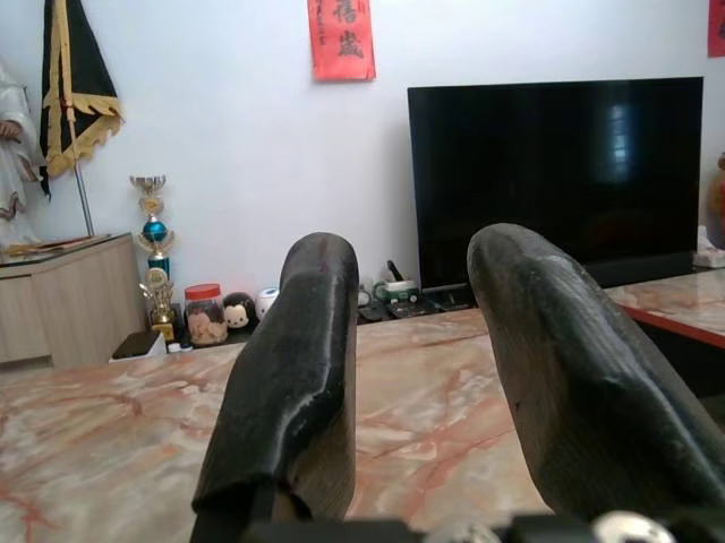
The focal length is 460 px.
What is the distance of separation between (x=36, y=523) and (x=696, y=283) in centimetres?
110.8

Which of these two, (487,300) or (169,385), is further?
(169,385)

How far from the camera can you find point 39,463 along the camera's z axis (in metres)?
0.485

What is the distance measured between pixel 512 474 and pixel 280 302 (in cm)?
39.1

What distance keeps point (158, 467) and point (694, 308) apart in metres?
0.860

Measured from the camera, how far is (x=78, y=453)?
496 millimetres

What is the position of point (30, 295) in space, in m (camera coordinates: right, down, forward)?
(-0.599, 0.051, 0.828)

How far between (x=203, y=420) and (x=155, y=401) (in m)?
0.109

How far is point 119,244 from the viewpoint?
1.270 m

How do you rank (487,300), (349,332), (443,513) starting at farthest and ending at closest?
(443,513) → (487,300) → (349,332)

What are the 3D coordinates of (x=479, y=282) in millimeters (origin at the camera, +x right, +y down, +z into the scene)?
(26, 3, 96)

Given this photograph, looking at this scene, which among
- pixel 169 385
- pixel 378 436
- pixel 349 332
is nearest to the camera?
pixel 349 332

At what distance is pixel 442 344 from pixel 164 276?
3.122ft

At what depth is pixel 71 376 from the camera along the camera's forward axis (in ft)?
2.406

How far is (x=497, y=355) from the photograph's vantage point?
3.63 inches

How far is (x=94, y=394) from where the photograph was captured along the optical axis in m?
0.650

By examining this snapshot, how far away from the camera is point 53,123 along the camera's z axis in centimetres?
129.3

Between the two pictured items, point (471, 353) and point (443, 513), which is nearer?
point (443, 513)

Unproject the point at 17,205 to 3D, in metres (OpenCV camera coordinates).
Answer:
(-0.858, -0.160, 1.143)

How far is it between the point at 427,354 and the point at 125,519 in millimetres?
429

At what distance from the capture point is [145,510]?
15.44 inches

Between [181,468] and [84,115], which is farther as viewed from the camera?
[84,115]

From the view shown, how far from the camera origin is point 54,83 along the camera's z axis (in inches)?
50.15
